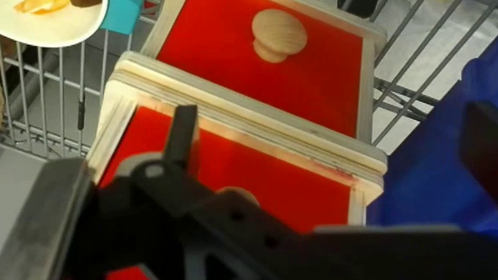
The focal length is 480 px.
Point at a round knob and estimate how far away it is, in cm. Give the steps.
Position in the image: (279, 31)
Edges: (277, 9), (282, 61)
Apparent size = sqrt((282 - 277)^2 + (61 - 9)^2) = 52 px
Real size ≈ 3.0 cm
Depth = focal length * real size / apparent size = 480 * 3.0 / 52 = 27.7 cm
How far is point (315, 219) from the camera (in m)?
0.224
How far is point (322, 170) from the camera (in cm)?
23.8
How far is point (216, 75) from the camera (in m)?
0.256
